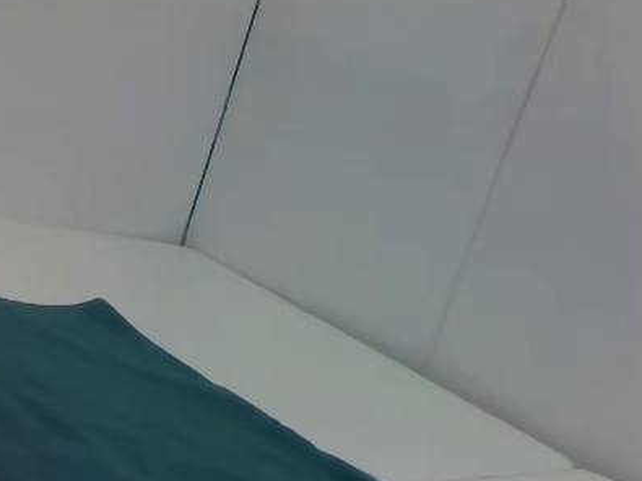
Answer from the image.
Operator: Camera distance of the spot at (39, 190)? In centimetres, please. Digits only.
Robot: 107.2
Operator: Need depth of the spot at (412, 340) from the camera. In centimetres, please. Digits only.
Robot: 104.9
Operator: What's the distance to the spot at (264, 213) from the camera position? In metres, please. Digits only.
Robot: 1.186
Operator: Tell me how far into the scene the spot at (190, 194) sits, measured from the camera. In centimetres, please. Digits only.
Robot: 124.2
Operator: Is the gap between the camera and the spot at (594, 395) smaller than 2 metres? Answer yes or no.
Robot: Yes.
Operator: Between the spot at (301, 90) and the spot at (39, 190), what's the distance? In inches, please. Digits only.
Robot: 12.7
